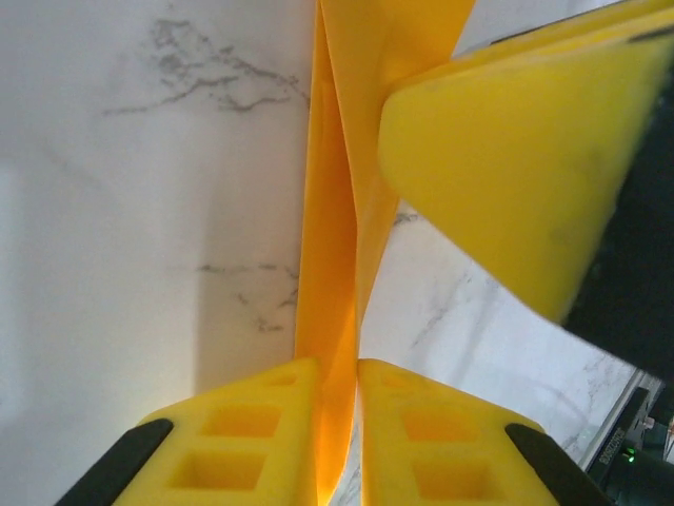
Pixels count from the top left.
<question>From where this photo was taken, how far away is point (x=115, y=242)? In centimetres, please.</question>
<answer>6.3 cm</answer>
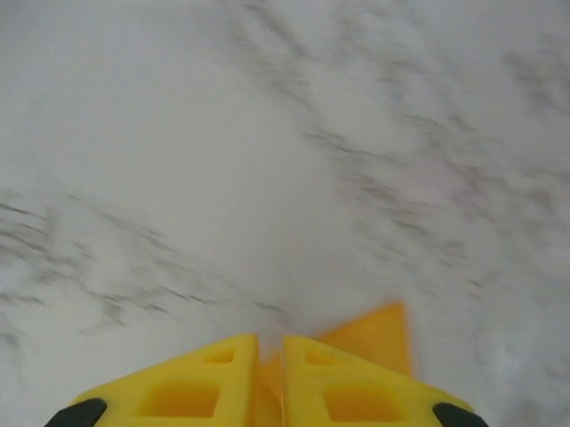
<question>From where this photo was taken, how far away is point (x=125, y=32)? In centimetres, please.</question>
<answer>14.4 cm</answer>
